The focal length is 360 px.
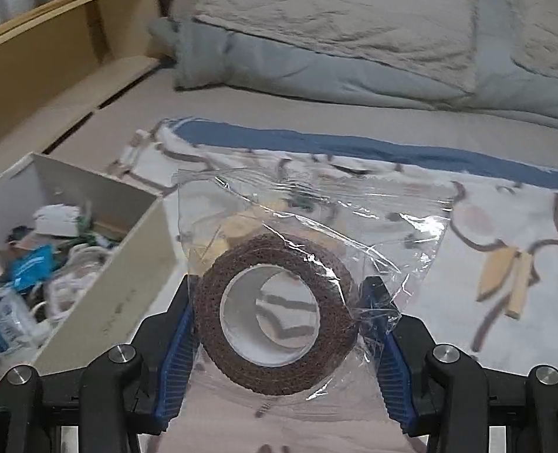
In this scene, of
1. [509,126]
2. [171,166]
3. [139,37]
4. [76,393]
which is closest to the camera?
[76,393]

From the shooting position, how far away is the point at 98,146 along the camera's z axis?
2.240ft

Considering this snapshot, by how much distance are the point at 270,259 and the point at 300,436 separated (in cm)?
25.9

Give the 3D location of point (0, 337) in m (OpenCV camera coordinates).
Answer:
(-0.296, 0.126, 0.290)

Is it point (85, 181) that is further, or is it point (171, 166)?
point (171, 166)

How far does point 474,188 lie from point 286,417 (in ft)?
1.283

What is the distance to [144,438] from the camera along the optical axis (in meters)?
0.287

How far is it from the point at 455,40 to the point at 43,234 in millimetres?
867

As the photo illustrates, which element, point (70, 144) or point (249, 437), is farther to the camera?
point (70, 144)

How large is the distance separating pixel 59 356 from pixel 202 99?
2.249ft

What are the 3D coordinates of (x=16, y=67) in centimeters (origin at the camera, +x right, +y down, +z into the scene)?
(-72.3, -41.2, 72.6)

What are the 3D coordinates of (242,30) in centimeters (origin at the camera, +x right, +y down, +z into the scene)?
(-8.8, -45.7, 75.7)

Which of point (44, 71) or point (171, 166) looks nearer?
point (171, 166)

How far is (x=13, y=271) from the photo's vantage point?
0.359m

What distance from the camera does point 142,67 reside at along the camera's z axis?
93.0cm

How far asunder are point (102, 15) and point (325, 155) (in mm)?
950

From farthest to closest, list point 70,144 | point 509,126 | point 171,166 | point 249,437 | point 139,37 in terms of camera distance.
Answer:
point 139,37
point 70,144
point 509,126
point 171,166
point 249,437

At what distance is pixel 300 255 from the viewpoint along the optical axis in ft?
0.341

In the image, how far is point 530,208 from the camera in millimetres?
434

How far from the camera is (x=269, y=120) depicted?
0.722m

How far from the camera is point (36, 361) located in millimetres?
240

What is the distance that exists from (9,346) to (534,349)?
559 millimetres

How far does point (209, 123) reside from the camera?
692 mm
